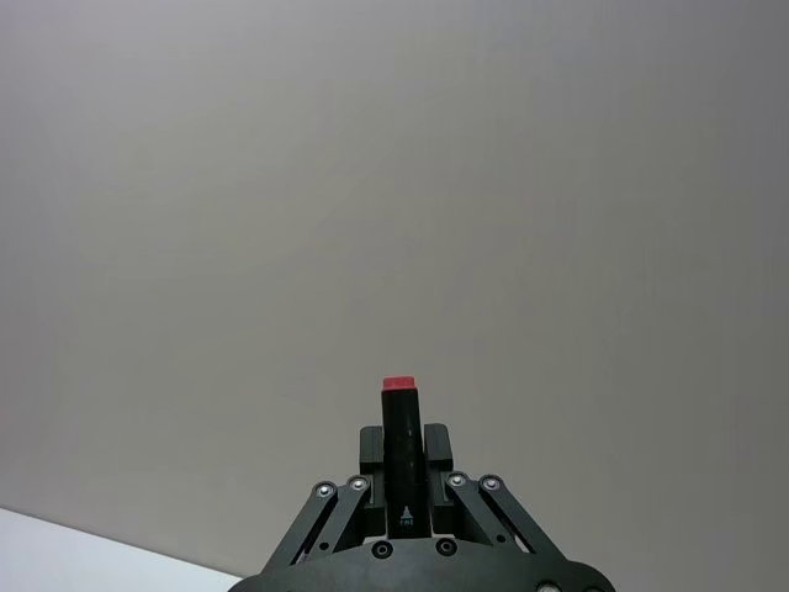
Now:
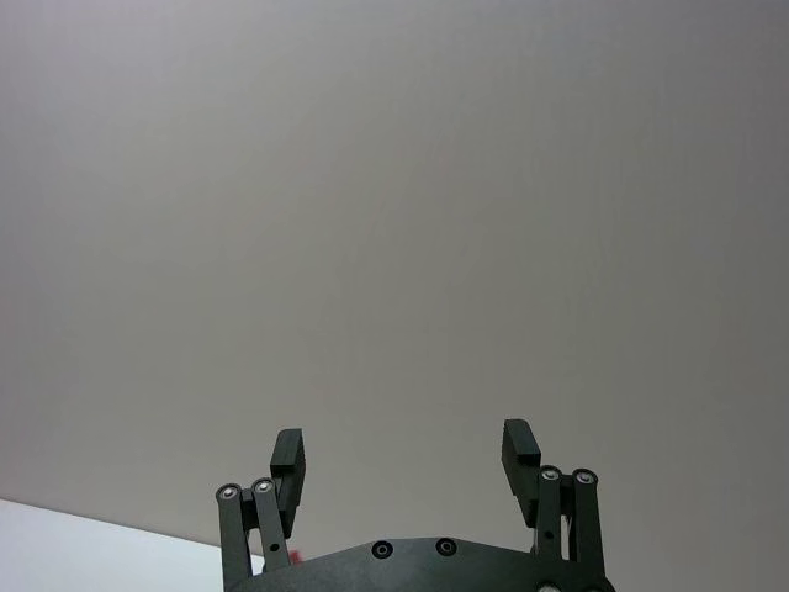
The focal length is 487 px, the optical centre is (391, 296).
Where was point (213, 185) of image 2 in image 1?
[218, 196]
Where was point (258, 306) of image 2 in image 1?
[265, 327]
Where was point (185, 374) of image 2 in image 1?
[186, 392]
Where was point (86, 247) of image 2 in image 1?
[80, 252]
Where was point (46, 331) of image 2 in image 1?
[37, 336]
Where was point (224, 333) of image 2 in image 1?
[229, 353]
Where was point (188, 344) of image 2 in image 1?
[189, 362]
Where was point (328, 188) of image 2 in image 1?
[345, 207]
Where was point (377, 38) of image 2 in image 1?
[405, 46]
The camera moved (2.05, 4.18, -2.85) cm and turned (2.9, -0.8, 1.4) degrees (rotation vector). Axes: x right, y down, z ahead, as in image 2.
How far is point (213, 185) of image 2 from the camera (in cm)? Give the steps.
In image 1: (218, 196)
Lens distortion: small
Corrected for the turn = (218, 196) rotated by (-2.9, 0.8, -1.4) degrees = (225, 226)
Disparity in y = 226 - 185 = 41 px
Pixels from centre = 226 - 296 = -70 px
Depth = (focal length · move down - pixels from centre · move ahead) / disparity = (487 · 4.18 - (-70) · (-2.85)) / 41 = (2035.66 - 199.5) / 41 = 1836.16 / 41 = 44.8 cm
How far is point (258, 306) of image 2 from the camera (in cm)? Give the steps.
In image 1: (265, 327)
Lens distortion: small
Corrected for the turn = (265, 327) rotated by (-2.9, 0.8, -1.4) degrees = (273, 355)
Disparity in y = 355 - 306 = 49 px
Pixels from centre = 355 - 296 = 59 px
Depth = (focal length · move down - pixels from centre · move ahead) / disparity = (487 · 4.18 - 59 · (-2.85)) / 49 = (2035.66 - (-168.15)) / 49 = 2203.81 / 49 = 45.0 cm
